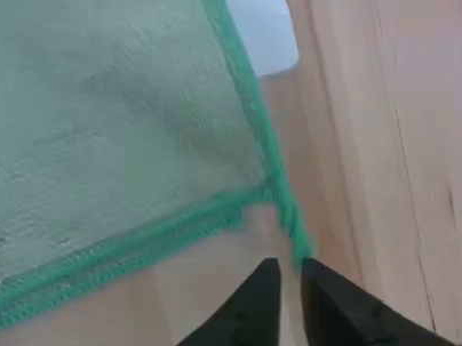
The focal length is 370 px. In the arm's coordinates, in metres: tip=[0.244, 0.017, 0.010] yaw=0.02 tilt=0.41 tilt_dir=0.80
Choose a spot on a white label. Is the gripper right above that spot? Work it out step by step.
White label: pixel (264, 33)
Spot straight below the gripper: (258, 252)
Error right in the image ≈ 0.003 m
Error up in the image ≈ 0.080 m
Image right, in the arm's axes = (cos(yaw), sin(yaw)) = (cos(0.02), sin(0.02)) = (1.000, 0.020)
Image up, in the arm's axes = (-sin(yaw), cos(yaw)) = (-0.020, 1.000)
Move = error right * image right + error up * image up = 0.003 * (1.000, 0.020) + 0.080 * (-0.020, 1.000) = (0.001, 0.080) m
Goal = tip + move = (0.244, 0.017) + (0.001, 0.080) = (0.245, 0.097) m
Length of the move = sqrt(0.001^2 + 0.080^2) = 0.080 m
Lined up (within 0.02 m)? 0.080 >= 0.02, so no
